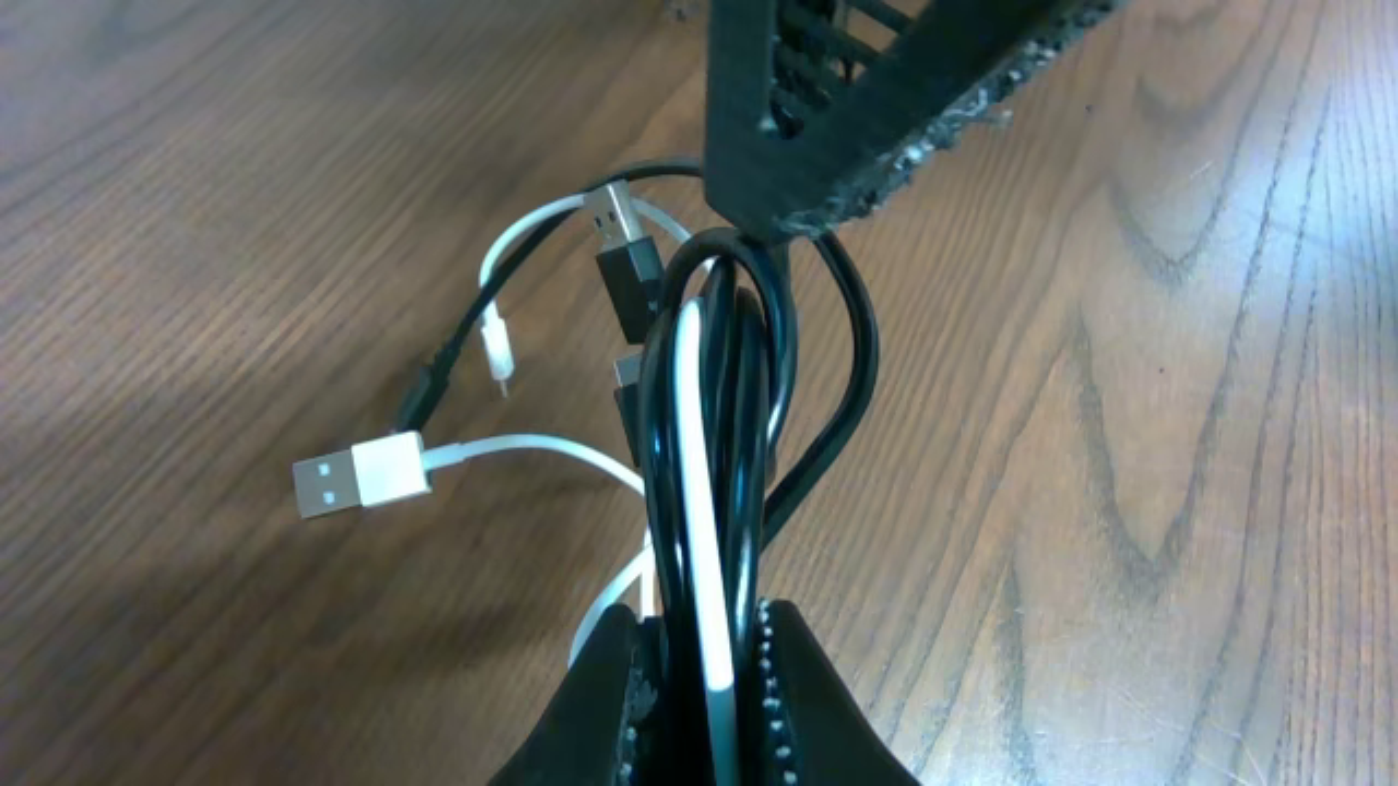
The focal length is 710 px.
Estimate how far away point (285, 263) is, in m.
0.272
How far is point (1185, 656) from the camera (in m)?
0.235
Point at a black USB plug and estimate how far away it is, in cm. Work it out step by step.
Position in the image: (628, 260)
Endpoints: (602, 271), (656, 252)
Span in pixels = √((656 − 602)² + (271 − 252)²) = 57 px
True span ≈ 1.2 cm
Depth = focal length × true span ÷ span in pixels = 710 × 1.2 ÷ 57 = 14.9 cm
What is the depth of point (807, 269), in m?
0.293
